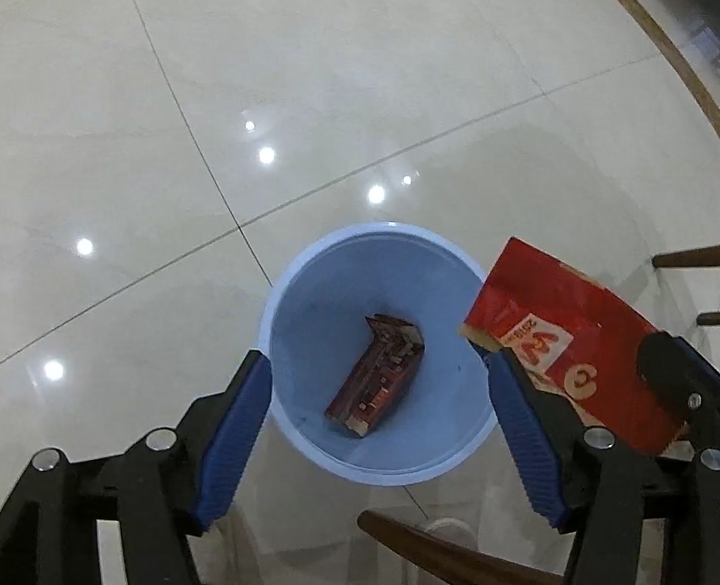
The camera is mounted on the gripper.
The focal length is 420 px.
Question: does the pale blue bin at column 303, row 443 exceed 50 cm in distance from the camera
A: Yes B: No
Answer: B

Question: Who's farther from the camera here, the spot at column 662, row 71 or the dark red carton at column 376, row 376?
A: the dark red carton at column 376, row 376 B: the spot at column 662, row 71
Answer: B

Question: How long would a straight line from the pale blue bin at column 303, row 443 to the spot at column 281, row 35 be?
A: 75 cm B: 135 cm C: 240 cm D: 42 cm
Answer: A

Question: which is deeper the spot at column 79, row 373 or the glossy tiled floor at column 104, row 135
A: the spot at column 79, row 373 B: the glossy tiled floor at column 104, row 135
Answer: B

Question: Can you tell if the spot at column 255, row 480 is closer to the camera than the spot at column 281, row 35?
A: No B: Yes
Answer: B

